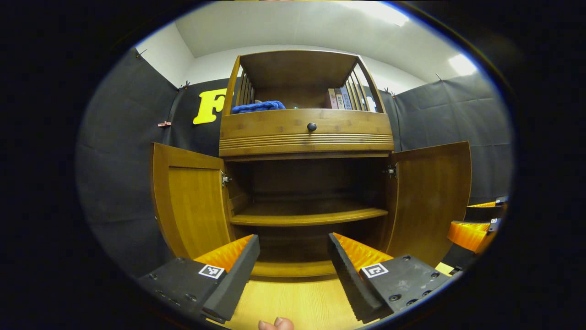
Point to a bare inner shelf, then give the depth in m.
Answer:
[306,215], 0.466 m

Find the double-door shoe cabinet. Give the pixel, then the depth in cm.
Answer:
(306, 151), 40.8 cm

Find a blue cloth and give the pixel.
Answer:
(258, 106)

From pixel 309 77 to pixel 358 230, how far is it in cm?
100.7

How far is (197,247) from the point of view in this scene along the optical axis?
0.672 ft

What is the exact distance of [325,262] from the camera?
512 mm

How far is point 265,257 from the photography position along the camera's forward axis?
586 mm

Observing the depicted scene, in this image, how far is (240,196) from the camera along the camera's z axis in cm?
56.4

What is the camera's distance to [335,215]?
0.440 metres

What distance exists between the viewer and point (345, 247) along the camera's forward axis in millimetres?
107

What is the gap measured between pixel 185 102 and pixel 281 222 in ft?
3.833

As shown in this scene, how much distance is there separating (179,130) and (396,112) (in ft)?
5.979

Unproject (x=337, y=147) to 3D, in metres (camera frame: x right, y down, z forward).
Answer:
(0.128, -0.064, 0.403)

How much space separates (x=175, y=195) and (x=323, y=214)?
433 mm

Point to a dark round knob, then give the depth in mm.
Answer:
(311,126), 392 mm

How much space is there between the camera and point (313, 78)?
715mm

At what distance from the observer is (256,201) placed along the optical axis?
2.405 feet

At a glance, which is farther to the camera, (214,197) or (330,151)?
(330,151)

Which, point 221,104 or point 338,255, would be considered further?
point 221,104

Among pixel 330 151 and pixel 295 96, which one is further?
pixel 295 96

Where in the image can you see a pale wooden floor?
(293, 303)

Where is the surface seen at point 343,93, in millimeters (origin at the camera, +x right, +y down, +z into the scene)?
(272, -447, 653)
